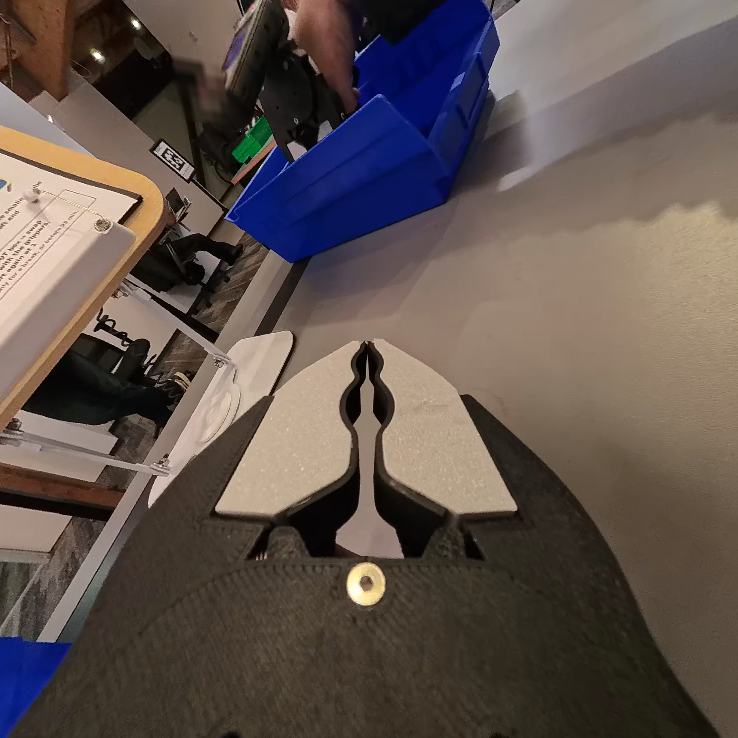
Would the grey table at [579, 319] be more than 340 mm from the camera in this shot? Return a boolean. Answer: false
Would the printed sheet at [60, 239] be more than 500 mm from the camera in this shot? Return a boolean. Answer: false
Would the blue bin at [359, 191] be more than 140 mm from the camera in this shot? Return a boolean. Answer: true
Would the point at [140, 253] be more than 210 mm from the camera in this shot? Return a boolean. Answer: true
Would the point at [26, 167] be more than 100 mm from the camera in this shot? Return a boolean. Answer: true
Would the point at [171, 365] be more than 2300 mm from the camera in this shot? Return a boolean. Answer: true
